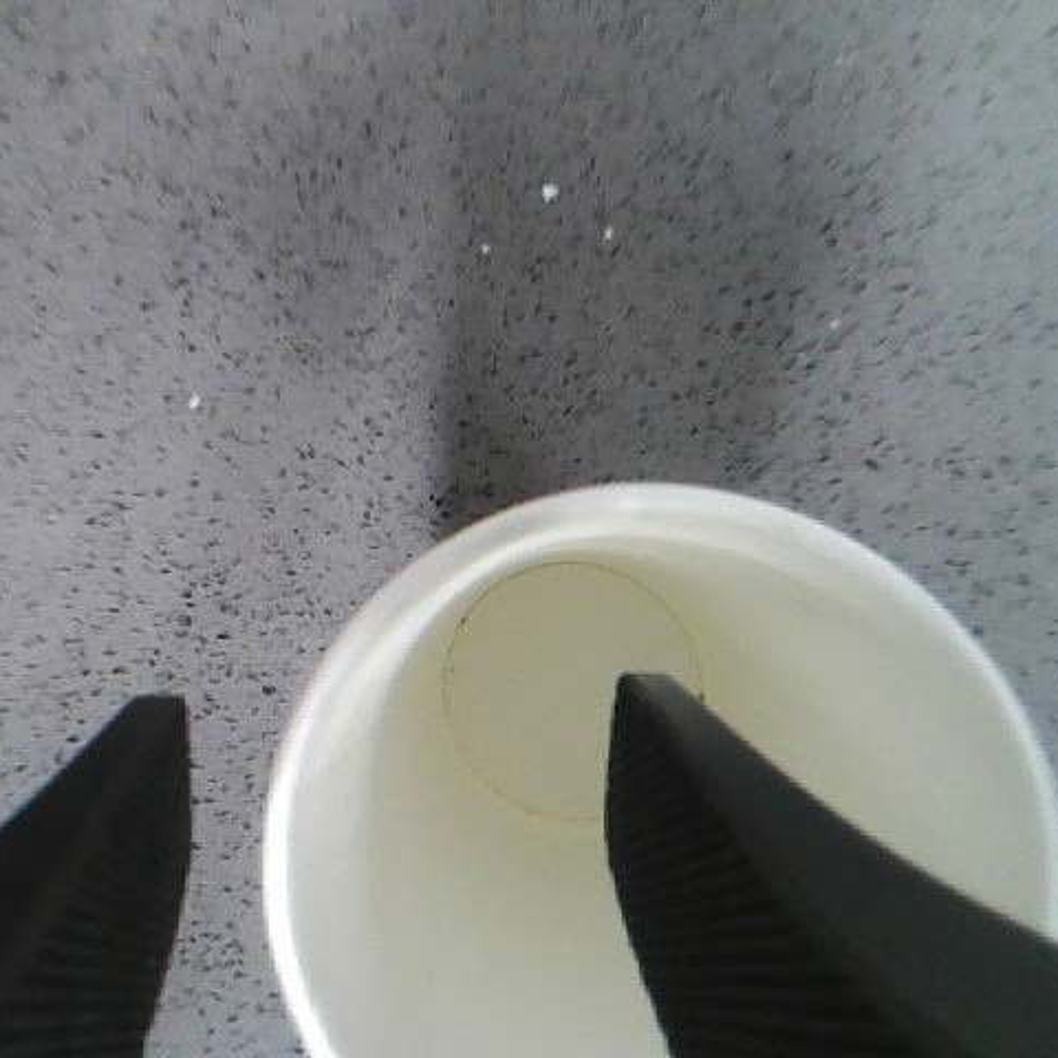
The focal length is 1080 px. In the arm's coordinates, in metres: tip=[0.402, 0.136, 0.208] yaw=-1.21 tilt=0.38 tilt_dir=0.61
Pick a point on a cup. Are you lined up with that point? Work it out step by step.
Cup: at (446, 924)
Going straight down, the gripper lands at: (420, 677)
Error right in the picture ≈ 0.004 m
Error up in the picture ≈ -0.039 m
Picture right, in the arm's axes = (cos(yaw), sin(yaw)) = (cos(-1.21), sin(-1.21)) = (0.353, -0.936)
Picture up, in the arm's axes = (-sin(yaw), cos(yaw)) = (0.936, 0.353)
Move = error right * picture right + error up * picture up = 0.004 * (0.353, -0.936) + (-0.039) * (0.936, 0.353) = (-0.035, -0.018) m
Target = tip + move = (0.402, 0.136) + (-0.035, -0.018) = (0.367, 0.118) m
Distance to move = sqrt((-0.035)^2 + (-0.018)^2) = 0.039 m
Lined up (within 0.02 m)? 0.039 >= 0.02, so no
